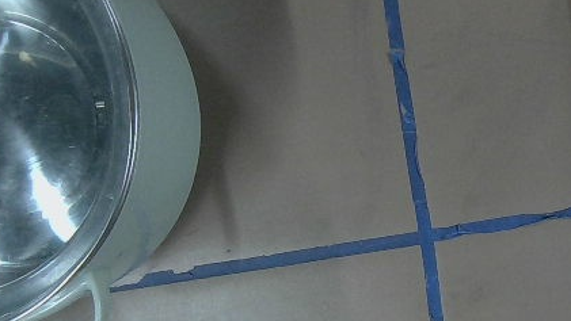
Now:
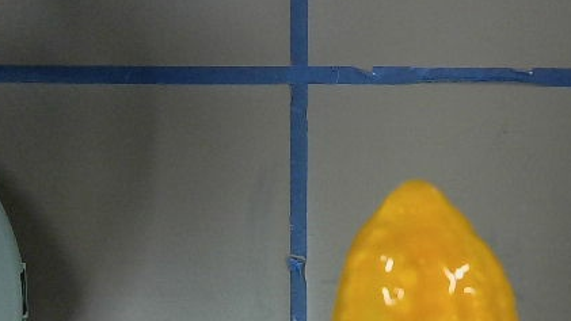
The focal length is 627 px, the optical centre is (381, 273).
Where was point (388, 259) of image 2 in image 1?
out of view
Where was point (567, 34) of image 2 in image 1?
out of view
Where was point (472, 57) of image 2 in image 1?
out of view
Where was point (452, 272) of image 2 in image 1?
out of view
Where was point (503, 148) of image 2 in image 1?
out of view
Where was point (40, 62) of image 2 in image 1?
out of view
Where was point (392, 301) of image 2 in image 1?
out of view
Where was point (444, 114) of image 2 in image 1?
out of view
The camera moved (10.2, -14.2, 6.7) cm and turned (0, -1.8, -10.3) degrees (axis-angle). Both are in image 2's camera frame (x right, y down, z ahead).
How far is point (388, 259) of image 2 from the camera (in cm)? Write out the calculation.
Same point in image 1: out of view, so can't triangulate
Estimated depth ≈ 12.1 cm
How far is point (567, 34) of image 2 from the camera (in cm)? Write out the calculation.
Same point in image 1: out of view, so can't triangulate
Estimated depth ≈ 34.1 cm
